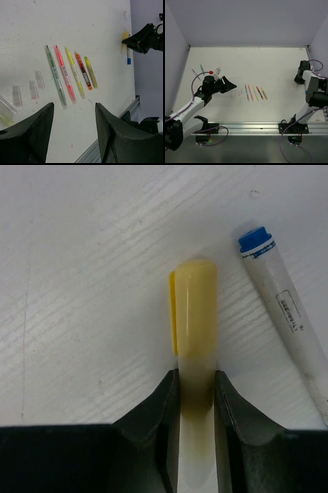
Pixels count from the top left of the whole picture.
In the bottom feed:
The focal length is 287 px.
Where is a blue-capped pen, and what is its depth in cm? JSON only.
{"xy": [291, 327], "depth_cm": 14.1}
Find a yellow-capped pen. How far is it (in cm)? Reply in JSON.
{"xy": [197, 312], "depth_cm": 12.0}
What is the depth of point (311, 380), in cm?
15.0
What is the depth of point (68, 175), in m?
0.123
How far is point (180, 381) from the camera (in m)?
0.131
